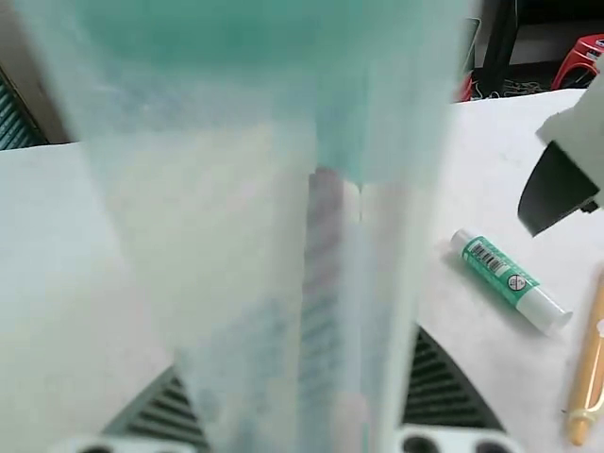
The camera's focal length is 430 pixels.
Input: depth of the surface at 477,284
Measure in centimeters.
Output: 24.7 cm.
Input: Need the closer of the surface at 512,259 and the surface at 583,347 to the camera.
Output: The surface at 583,347.
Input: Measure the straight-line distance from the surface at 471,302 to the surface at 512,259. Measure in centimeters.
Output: 4.6 cm.
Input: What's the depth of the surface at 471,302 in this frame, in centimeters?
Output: 23.7 cm.
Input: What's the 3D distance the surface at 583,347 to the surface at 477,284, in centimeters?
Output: 5.8 cm.
